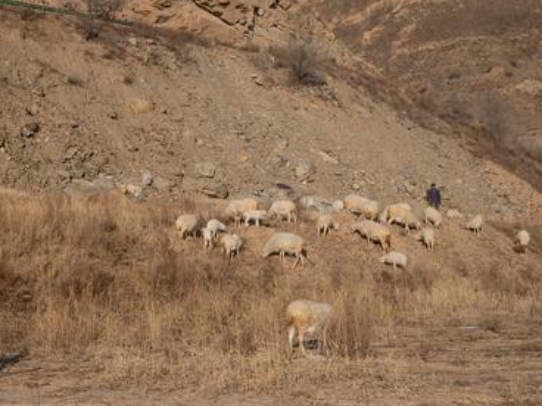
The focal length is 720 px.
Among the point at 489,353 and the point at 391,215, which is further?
the point at 391,215

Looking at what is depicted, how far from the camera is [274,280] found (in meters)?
13.7

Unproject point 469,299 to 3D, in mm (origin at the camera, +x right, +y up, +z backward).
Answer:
(3654, -1794, -13645)

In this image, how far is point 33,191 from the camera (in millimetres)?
16192

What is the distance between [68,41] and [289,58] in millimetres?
9056

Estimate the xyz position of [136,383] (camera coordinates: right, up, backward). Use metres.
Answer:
(-1.40, -1.87, -7.31)

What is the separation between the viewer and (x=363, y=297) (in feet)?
41.4

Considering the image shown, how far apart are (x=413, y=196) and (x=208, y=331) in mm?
14478

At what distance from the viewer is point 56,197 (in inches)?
602

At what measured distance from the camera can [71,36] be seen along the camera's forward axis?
877 inches

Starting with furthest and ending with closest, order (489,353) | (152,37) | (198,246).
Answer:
1. (152,37)
2. (198,246)
3. (489,353)

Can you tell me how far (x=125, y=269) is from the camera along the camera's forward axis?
1270cm

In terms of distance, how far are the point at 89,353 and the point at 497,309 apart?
7701mm

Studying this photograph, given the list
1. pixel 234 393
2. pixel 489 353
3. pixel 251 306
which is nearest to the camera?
pixel 234 393

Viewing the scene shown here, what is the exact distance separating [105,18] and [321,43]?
36.0 ft

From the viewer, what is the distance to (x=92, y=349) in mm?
9187

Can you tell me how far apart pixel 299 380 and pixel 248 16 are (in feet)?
78.6

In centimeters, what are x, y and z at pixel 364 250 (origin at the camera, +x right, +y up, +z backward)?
(198, -102, -1552)

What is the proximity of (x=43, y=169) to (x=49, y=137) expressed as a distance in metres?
1.30

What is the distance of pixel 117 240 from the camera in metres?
13.4

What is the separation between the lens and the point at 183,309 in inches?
442

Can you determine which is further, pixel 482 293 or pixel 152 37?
pixel 152 37

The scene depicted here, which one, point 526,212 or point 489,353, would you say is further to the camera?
point 526,212
